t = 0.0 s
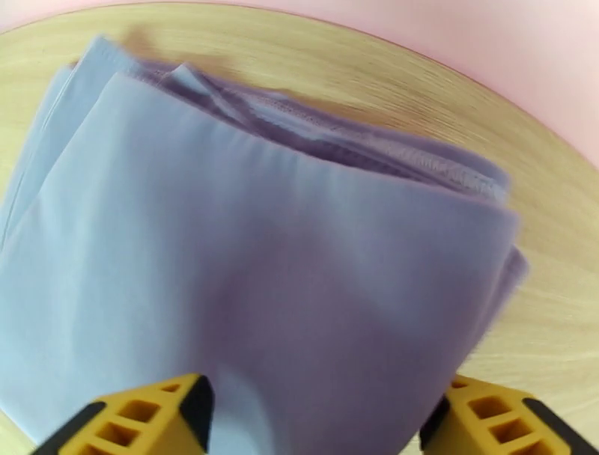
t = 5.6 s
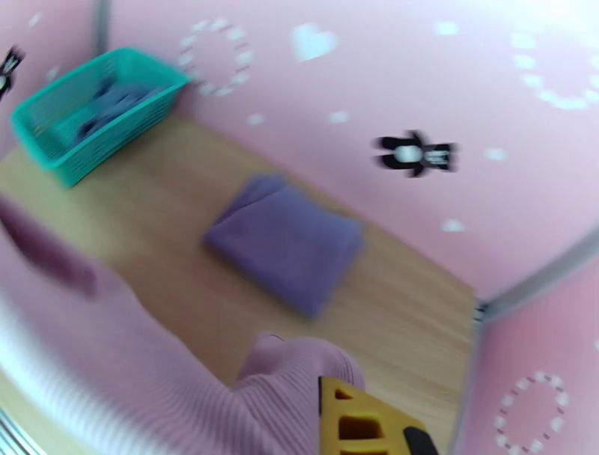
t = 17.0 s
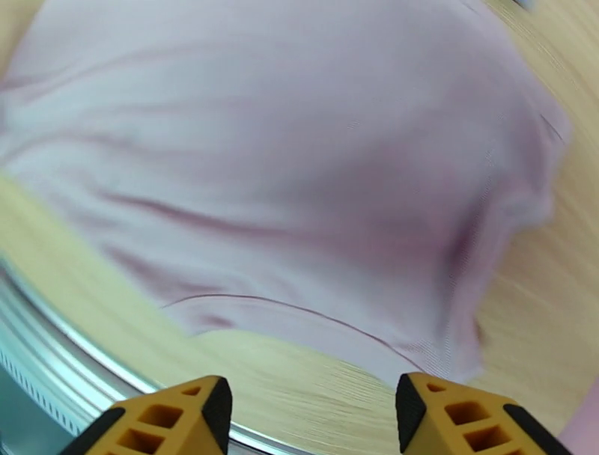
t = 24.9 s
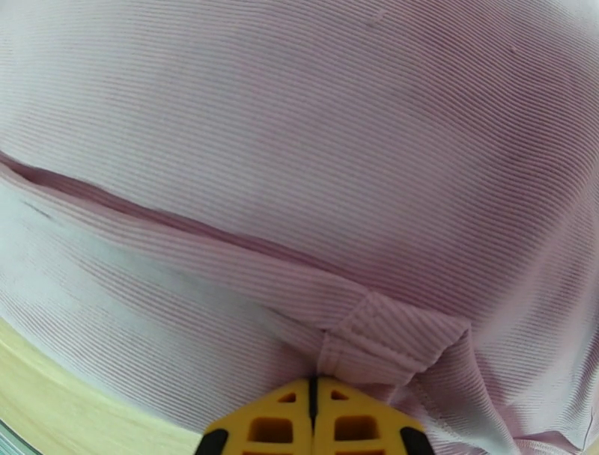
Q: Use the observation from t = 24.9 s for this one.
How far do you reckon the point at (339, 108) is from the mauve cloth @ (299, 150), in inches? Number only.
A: 0.6
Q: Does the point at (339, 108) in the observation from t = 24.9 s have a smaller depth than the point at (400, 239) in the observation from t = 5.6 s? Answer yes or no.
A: Yes
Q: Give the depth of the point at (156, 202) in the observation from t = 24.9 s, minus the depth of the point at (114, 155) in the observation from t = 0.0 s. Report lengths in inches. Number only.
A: -1.2
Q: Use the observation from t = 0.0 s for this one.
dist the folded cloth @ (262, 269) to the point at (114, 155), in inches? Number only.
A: 3.0
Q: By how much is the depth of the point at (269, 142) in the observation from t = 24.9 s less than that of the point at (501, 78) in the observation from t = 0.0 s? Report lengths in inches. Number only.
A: 2.5
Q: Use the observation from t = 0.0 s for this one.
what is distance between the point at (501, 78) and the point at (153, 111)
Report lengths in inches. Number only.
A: 7.2
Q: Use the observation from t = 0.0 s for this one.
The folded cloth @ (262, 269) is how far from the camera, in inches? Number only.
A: 4.5
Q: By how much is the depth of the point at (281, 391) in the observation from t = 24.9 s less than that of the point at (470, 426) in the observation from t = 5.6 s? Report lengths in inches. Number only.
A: 16.4
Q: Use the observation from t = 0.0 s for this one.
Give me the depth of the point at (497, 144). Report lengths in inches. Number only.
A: 5.7
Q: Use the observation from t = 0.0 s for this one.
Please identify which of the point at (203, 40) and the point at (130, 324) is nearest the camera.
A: point at (130, 324)
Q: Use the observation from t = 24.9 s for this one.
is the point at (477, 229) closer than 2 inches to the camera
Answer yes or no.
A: No
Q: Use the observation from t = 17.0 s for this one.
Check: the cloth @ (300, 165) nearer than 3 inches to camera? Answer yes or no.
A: No
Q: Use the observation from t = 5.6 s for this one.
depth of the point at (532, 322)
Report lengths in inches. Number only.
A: 20.2
